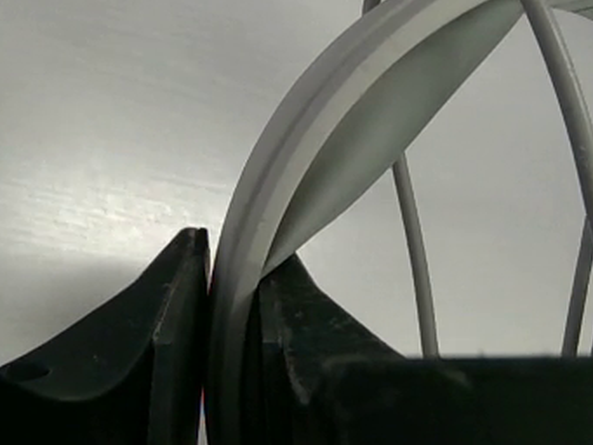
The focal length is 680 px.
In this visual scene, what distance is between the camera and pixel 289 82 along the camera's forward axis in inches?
14.05

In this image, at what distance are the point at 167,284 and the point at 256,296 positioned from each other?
0.016 m

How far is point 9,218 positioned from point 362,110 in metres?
0.200

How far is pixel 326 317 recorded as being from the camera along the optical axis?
0.314ft

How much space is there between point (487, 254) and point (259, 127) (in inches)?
6.13

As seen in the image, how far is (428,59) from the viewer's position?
12.3 centimetres

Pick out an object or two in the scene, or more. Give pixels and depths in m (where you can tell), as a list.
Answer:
- headband (350,91): 0.115 m
- thin grey cable (574,117)

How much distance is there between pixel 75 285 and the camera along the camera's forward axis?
281 millimetres

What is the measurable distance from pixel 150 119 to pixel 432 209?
0.167 metres

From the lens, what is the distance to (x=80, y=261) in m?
0.284

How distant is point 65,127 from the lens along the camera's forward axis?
0.291 m

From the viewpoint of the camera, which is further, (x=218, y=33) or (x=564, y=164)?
(x=564, y=164)

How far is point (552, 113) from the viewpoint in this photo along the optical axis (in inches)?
18.01

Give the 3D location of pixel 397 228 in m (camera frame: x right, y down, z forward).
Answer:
(0.054, 0.003, 0.372)

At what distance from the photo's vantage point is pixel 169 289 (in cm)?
10.6

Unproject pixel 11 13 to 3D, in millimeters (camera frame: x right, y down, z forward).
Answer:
(-127, -93, 289)

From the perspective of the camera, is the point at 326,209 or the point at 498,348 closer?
the point at 326,209

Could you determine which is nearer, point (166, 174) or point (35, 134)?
point (35, 134)
